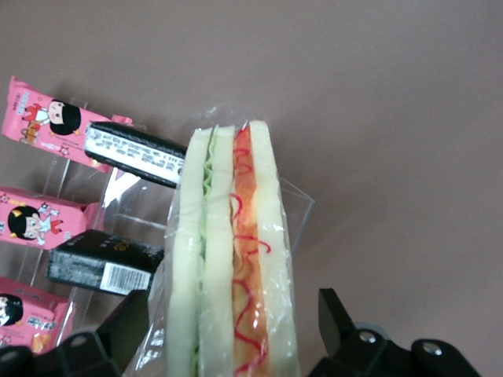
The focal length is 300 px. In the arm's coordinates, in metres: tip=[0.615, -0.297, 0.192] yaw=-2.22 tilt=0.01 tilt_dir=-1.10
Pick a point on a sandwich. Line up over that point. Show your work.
Sandwich: at (232, 259)
Spot straight below the gripper: (236, 292)
Error right in the picture ~ 0.000 m
Error up in the picture ~ 0.024 m
Picture right, in the arm's axes = (cos(yaw), sin(yaw)) = (cos(-2.22), sin(-2.22)) = (-0.605, -0.797)
Picture up, in the arm's axes = (-sin(yaw), cos(yaw)) = (0.797, -0.605)
Move = error right * picture right + error up * picture up = 0.000 * (-0.605, -0.797) + 0.024 * (0.797, -0.605) = (0.019, -0.015) m
New position = tip + move = (0.615, -0.297) + (0.019, -0.015) = (0.634, -0.312) m
Length of the move = sqrt(0.019**2 + (-0.015)**2) = 0.024 m
Already lined up (within 0.02 m)? 0.024 >= 0.02, so no
